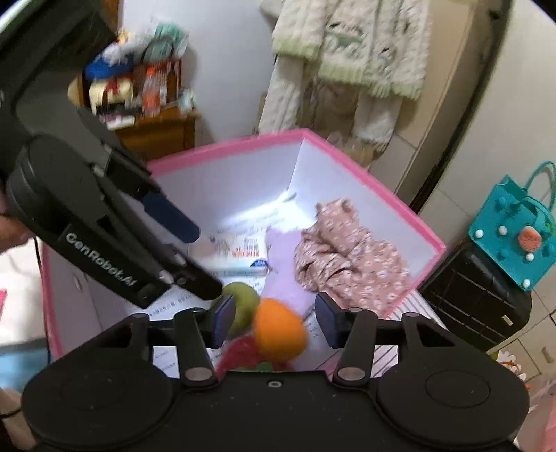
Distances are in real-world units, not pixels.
The Euclidean distance from pixel (393, 130) to pixel (293, 183) measures 90.8 centimeters.
Comparing pixel (435, 66) and pixel (207, 296), the more distant object is pixel (435, 66).
Depth comparison of pixel (88, 293) and pixel (420, 52): the farther is pixel (420, 52).
Measured in 3D, the distance from pixel (435, 66) to pixel (224, 139) is 116.7 centimeters.
